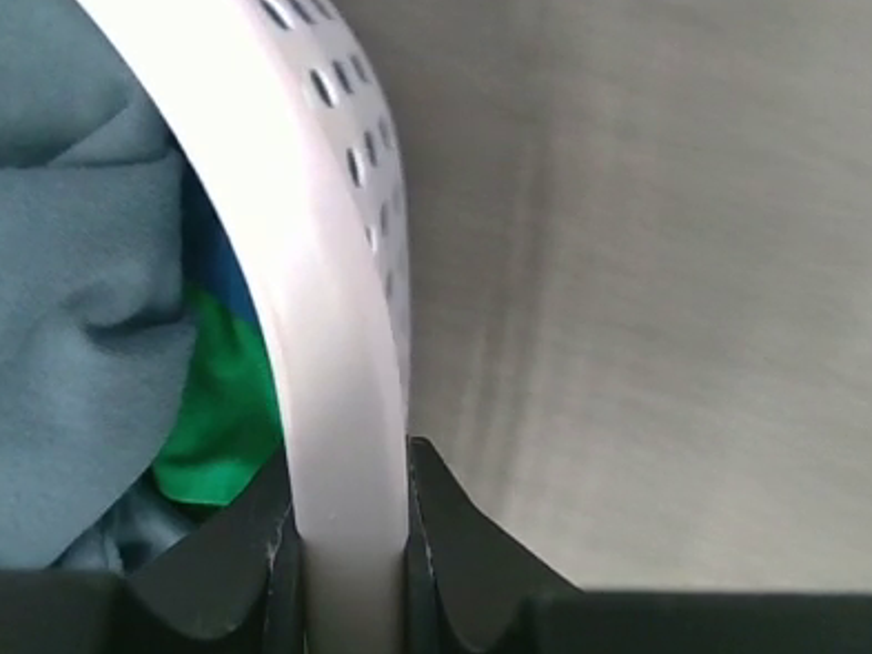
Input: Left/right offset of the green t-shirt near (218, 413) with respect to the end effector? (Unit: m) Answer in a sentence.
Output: I need to move sideways to line up with the green t-shirt near (218, 413), and the move is 0.023 m to the left.
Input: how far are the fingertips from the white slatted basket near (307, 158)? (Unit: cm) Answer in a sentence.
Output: The white slatted basket near (307, 158) sits 8.0 cm from the gripper's fingertips.
